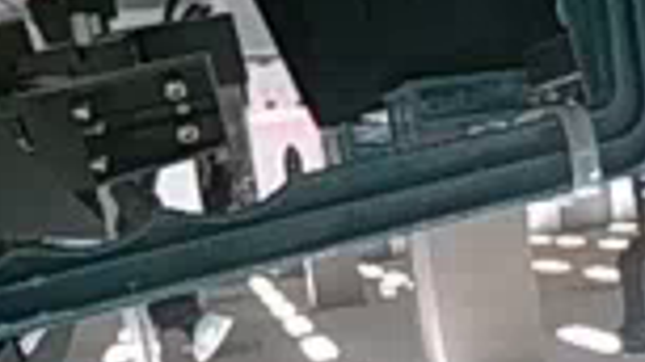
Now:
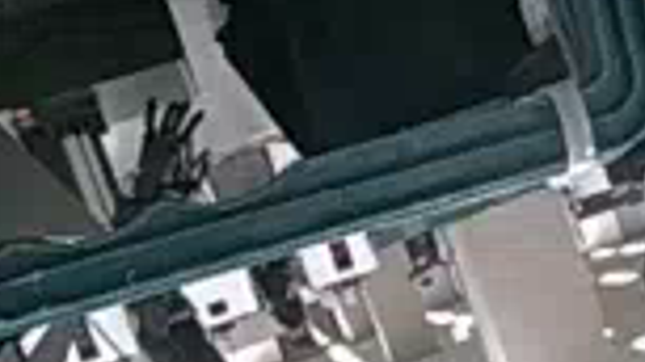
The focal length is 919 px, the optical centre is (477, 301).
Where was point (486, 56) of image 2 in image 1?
[507, 23]
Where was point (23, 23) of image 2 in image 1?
out of view
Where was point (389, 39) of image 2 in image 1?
out of view
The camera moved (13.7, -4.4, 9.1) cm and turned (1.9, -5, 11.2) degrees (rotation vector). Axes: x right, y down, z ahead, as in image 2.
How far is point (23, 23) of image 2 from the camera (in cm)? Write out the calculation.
In image 1: out of view, so can't triangulate
Depth by eye ~ 242.3 cm
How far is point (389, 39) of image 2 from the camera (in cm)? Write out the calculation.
In image 1: out of view, so can't triangulate
Depth by eye ~ 229.8 cm
